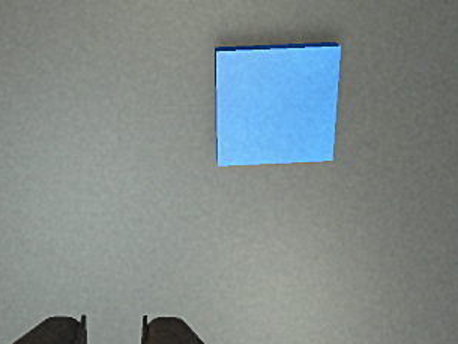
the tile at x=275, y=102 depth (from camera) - 29.4 cm
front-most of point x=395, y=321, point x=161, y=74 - point x=161, y=74
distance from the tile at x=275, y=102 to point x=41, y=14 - 12.1 cm
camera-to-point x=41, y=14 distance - 27.4 cm
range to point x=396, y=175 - 32.9 cm
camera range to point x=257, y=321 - 36.3 cm
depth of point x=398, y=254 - 35.2 cm
